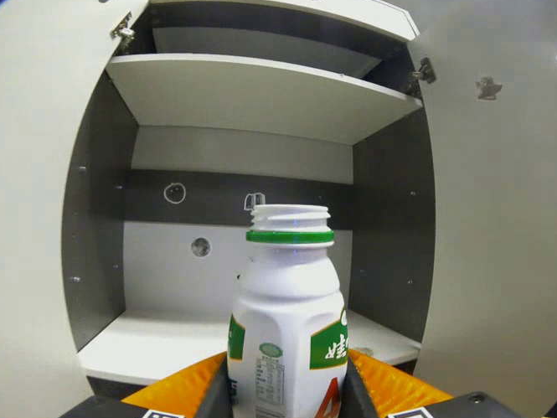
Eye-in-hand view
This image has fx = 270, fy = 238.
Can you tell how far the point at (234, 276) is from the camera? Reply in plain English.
It's about 53.6 centimetres away.

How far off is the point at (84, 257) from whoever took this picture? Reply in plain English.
The depth is 29.0 centimetres.

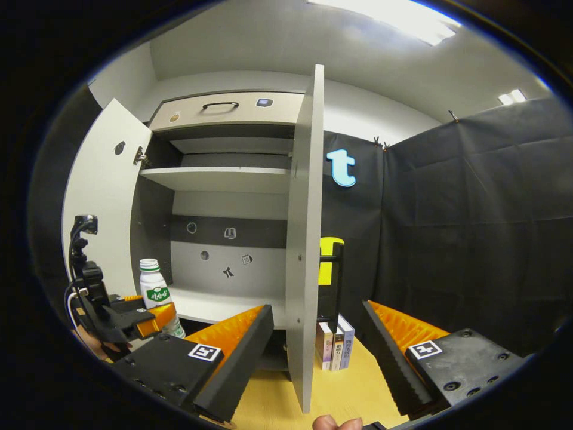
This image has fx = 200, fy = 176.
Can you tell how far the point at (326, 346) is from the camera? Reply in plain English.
It's about 50.2 centimetres away.

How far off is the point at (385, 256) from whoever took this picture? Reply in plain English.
The depth is 106.1 centimetres.

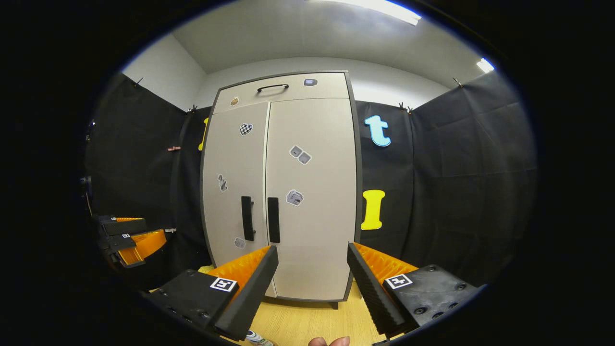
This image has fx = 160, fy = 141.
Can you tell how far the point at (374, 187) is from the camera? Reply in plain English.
It's about 102.5 centimetres away.

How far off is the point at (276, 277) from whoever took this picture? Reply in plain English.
The depth is 38.4 centimetres.

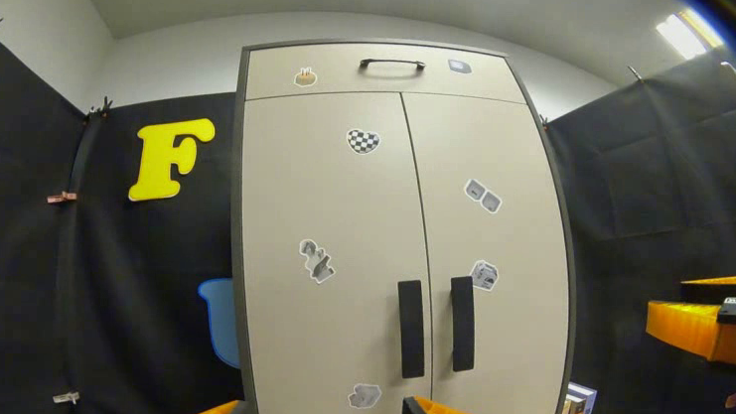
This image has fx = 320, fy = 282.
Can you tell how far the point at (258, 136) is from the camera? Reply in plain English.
It's about 46.7 centimetres away.

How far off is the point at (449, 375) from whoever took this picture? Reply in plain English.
The depth is 38.5 centimetres.

